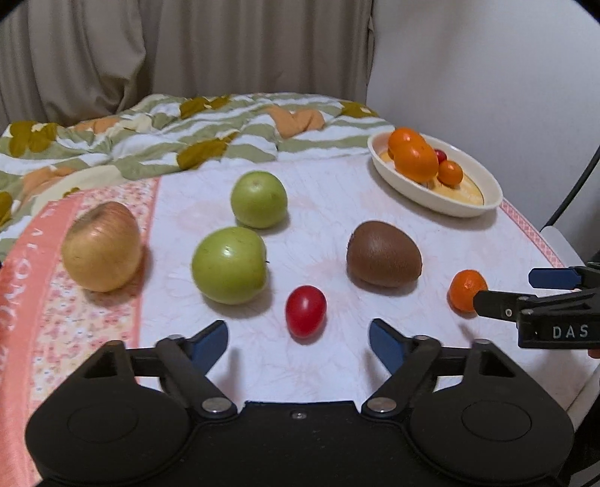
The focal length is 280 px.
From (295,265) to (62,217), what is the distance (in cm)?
28.4

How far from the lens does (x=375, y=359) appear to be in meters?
0.178

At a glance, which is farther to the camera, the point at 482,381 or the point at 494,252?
the point at 494,252

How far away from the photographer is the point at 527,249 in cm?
27.4

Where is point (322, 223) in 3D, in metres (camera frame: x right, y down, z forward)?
(0.022, -0.036, 0.265)

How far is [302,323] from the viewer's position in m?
0.172

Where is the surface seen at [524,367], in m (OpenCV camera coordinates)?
(0.193, 0.092, 0.169)

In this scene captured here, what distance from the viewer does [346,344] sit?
0.184 m

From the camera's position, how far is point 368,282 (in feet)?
0.728

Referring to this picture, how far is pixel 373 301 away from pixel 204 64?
139.0cm

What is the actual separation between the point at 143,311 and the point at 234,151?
52.8 centimetres

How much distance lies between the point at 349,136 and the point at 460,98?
0.449 m

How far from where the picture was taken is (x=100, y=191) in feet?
0.921

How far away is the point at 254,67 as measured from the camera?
1.122 metres

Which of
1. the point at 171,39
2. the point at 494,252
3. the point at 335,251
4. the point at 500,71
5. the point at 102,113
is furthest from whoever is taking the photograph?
the point at 102,113

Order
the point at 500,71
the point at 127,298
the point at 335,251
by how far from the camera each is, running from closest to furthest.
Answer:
the point at 127,298
the point at 335,251
the point at 500,71

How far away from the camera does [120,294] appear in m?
0.192

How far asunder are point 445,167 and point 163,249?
0.350m

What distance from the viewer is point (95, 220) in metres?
0.161

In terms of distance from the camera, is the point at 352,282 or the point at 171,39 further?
the point at 171,39

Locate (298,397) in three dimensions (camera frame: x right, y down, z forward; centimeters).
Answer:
(-0.1, 8.3, 15.7)

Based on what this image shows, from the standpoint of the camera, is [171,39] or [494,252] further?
[171,39]

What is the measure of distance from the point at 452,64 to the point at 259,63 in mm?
884
